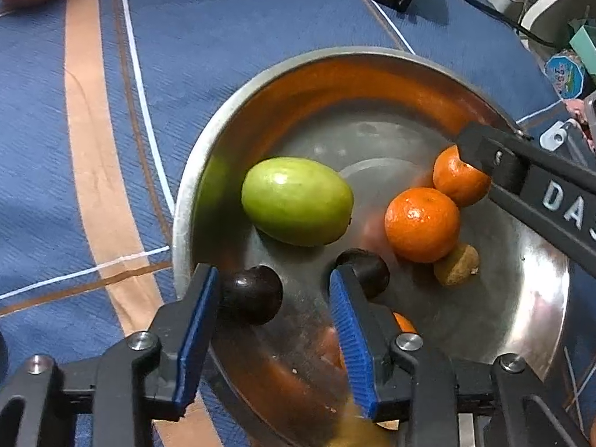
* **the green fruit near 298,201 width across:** 2 inches
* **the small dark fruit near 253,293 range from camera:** 6 inches
